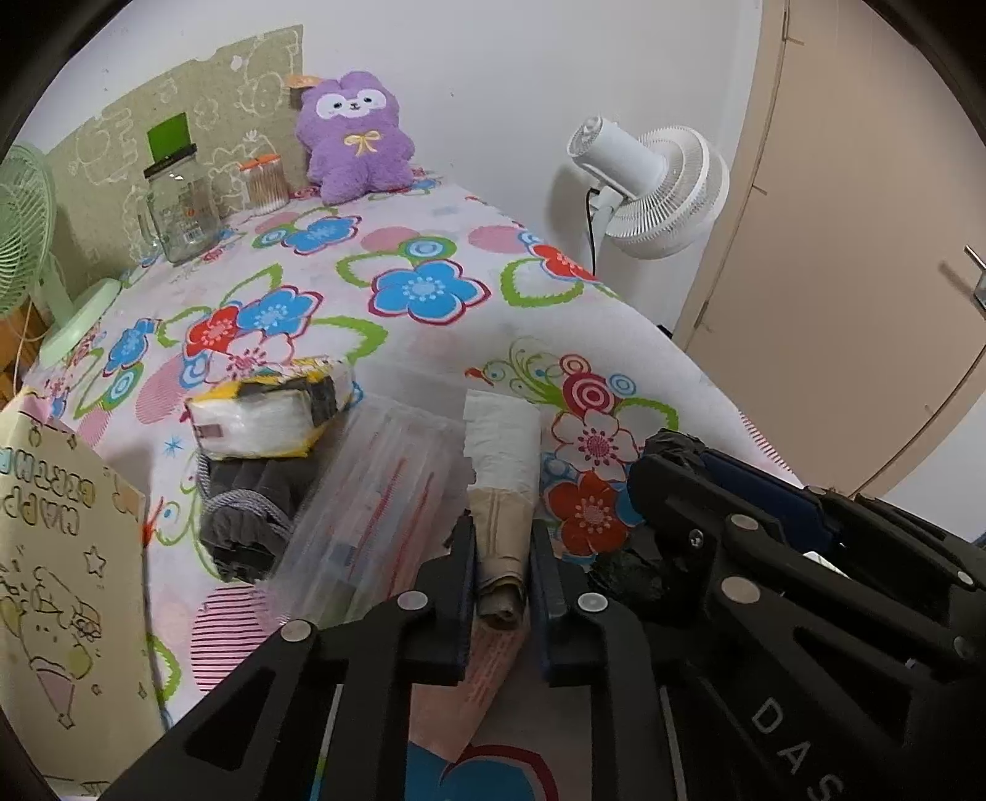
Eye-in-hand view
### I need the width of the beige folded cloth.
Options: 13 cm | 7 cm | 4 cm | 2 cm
2 cm

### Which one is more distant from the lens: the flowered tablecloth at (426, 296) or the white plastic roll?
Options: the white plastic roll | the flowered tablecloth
the flowered tablecloth

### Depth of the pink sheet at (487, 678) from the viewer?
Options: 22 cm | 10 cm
10 cm

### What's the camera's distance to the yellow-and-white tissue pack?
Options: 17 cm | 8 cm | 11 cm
11 cm

